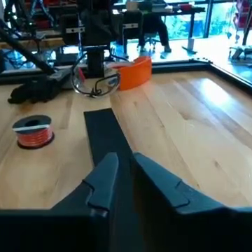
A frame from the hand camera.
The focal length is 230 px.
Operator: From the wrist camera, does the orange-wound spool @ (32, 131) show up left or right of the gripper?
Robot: left
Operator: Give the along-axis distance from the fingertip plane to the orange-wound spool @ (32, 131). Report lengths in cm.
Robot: 26.3 centimeters
